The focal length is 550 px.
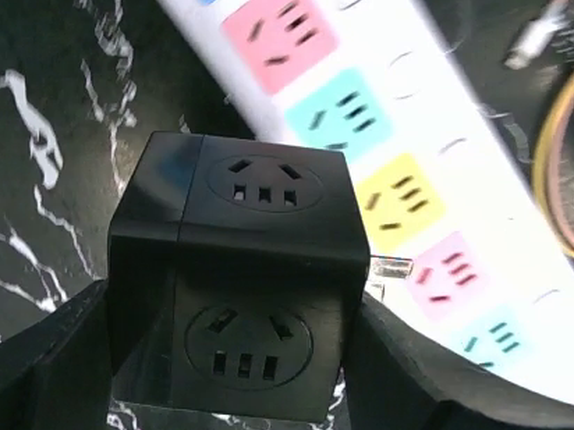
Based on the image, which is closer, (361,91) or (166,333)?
(166,333)

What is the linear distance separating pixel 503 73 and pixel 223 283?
0.624 feet

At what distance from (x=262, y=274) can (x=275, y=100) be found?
0.112m

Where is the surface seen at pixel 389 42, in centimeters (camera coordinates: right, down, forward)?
(3.9, -6.7, 21.5)

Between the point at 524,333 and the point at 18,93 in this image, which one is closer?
the point at 18,93

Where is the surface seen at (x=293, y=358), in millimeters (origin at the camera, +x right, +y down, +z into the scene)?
(1, 35, 132)

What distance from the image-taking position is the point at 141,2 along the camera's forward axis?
228 millimetres

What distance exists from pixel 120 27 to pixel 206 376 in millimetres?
163

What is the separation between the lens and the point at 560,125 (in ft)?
0.854

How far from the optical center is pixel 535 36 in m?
0.246

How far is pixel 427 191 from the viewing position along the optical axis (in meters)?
0.232

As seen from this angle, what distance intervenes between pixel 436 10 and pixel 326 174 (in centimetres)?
13.2

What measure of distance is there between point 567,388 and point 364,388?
0.618 ft

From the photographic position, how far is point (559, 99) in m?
0.255

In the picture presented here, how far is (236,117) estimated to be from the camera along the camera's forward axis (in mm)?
245

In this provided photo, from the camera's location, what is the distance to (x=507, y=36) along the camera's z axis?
0.249 metres

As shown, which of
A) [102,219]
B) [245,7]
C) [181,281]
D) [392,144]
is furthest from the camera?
[102,219]

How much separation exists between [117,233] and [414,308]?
164 mm

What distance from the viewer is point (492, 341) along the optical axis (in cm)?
25.4

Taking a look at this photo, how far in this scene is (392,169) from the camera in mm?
228

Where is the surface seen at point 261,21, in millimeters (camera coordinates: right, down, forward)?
(-10, -73, 207)

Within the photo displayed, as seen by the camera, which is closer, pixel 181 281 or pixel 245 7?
pixel 181 281

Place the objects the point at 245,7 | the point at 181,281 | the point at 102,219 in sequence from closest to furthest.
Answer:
the point at 181,281, the point at 245,7, the point at 102,219
